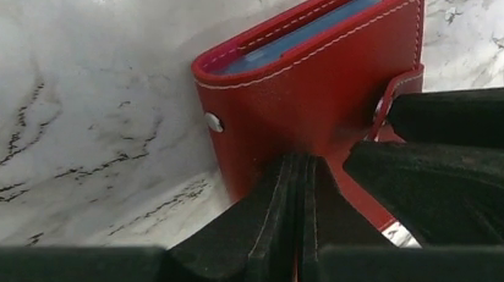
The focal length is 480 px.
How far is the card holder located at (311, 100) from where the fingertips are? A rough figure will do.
about 2cm

